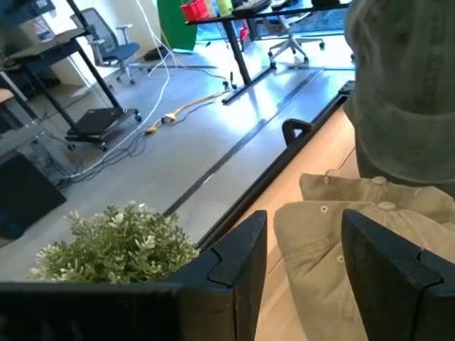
Q1. Would a person facing the camera need to reach to their left to get the tan caps at (413, 231)?
A1. yes

Q2. In an upside-down mirrored copy of this picture, flipped only top to bottom, which half holds the plant at (119, 241): right or left?
A2. left

Q3. To stop the plant at (119, 241) from being pushed sideways into the tan caps at (413, 231), which side of the plant at (119, 241) should a stopper go on, right or left, as the camera sees it?
A3. right

